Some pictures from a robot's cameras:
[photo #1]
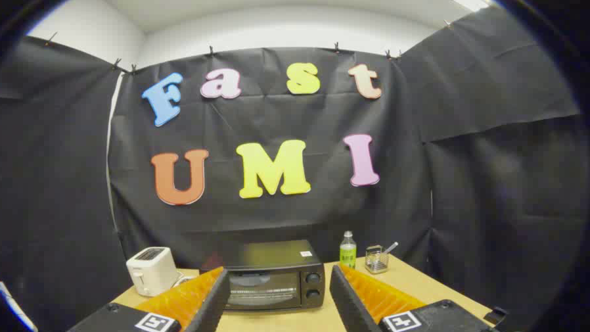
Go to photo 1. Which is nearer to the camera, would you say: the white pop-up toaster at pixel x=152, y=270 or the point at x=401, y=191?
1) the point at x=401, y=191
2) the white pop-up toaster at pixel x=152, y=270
2)
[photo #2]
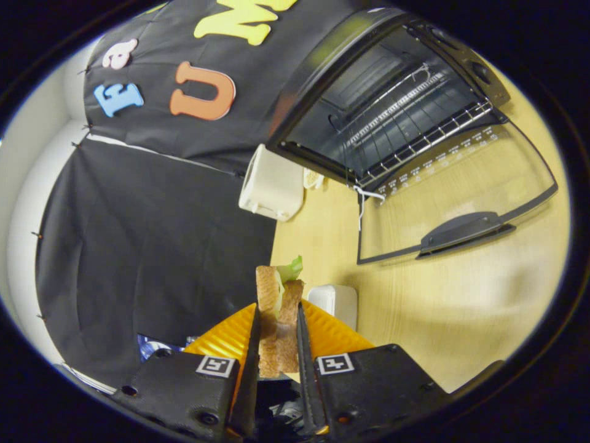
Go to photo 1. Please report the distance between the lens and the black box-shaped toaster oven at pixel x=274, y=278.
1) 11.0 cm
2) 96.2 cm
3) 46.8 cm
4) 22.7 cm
3)
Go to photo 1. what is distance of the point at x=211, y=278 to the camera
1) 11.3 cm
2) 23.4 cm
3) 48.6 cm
1)
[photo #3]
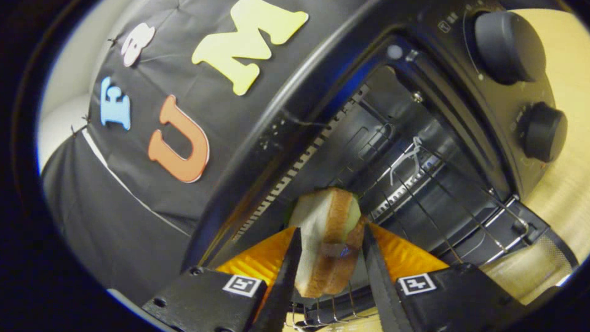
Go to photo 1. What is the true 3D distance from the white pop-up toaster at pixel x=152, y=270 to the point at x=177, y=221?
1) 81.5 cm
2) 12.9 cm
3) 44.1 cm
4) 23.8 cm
3)
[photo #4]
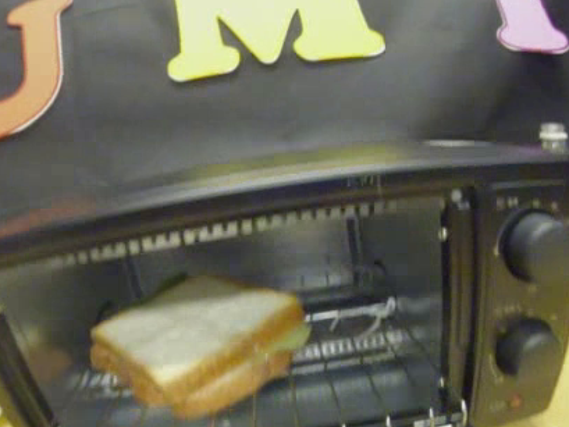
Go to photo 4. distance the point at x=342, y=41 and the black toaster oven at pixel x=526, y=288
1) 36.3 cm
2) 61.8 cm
2)
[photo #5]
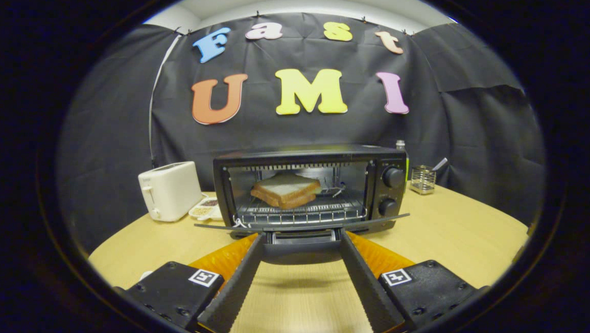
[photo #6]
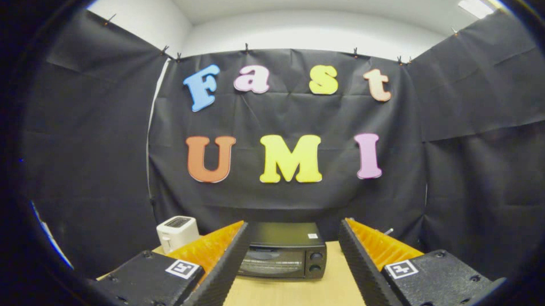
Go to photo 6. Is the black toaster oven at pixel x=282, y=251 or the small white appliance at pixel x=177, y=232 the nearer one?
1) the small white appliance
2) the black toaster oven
2)
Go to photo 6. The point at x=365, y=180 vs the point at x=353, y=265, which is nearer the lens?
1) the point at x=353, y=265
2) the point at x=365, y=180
1)
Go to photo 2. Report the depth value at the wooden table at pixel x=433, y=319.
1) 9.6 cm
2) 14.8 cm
2)
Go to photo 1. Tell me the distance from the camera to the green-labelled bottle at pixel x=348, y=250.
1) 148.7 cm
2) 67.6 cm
2)
